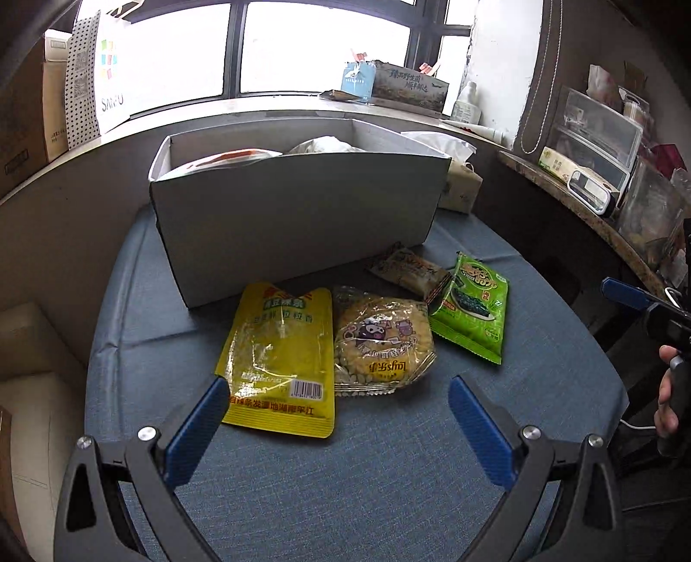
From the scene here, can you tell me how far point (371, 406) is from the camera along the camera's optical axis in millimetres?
174

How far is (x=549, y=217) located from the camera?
90.0 cm

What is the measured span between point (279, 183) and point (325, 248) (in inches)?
3.33

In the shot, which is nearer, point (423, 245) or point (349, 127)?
point (423, 245)

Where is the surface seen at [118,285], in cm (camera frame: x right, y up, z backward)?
(-24.6, 1.5, -21.6)

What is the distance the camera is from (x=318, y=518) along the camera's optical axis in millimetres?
117

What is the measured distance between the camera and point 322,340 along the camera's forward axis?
0.188 metres

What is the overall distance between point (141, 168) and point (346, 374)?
1.454ft

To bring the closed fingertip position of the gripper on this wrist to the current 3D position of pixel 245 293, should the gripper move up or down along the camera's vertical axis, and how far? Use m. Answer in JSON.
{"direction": "up", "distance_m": 0.040}

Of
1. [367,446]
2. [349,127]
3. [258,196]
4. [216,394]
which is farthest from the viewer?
[349,127]

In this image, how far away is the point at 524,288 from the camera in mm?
300

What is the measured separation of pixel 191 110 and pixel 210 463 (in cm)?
66.7

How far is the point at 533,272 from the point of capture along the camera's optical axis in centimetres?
33.5

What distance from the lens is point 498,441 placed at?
0.210ft

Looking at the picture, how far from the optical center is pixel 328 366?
0.583 feet

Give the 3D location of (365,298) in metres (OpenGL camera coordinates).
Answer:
(0.021, 0.001, -0.225)

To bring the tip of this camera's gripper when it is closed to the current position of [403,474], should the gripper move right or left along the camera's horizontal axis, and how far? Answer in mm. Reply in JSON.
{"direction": "right", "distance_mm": 40}

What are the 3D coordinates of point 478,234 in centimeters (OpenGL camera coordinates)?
(22.4, 10.6, -38.3)

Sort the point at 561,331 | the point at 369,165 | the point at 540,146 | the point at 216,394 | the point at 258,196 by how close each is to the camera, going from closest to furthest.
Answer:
the point at 216,394
the point at 258,196
the point at 369,165
the point at 561,331
the point at 540,146

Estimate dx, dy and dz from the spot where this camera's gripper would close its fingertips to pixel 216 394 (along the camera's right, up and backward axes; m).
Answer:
(-0.049, -0.002, 0.039)

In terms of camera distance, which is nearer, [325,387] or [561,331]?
[325,387]

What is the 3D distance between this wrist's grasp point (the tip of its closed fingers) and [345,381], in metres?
0.048

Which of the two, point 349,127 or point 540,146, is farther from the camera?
point 540,146

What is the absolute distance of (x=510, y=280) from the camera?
1.000ft

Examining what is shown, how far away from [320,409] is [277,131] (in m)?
0.356

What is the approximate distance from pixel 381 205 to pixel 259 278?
0.440 feet
